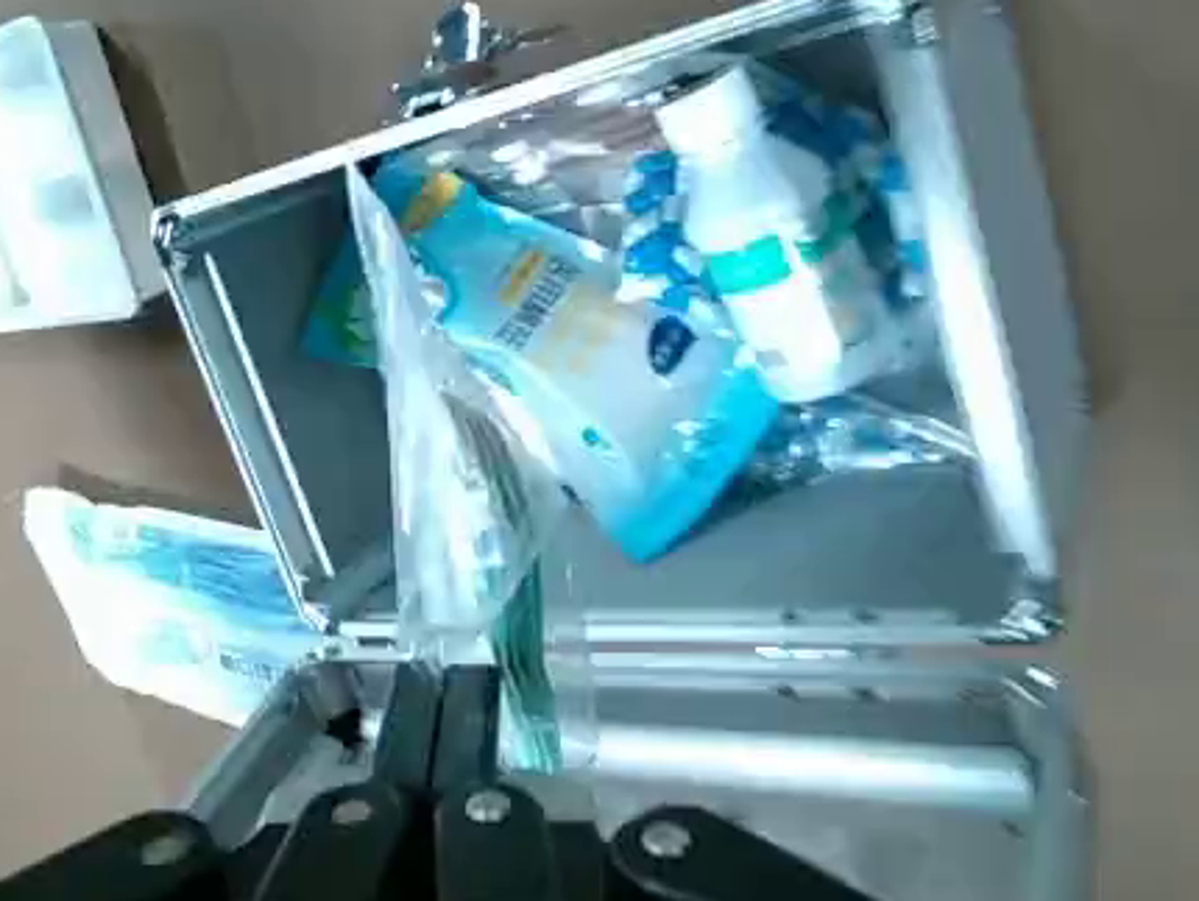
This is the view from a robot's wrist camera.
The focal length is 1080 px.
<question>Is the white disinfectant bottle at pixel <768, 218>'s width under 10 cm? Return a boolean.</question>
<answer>True</answer>
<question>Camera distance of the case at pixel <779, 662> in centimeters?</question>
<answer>About 28.6 cm</answer>
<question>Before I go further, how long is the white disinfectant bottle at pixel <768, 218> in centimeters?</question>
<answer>About 9.5 cm</answer>
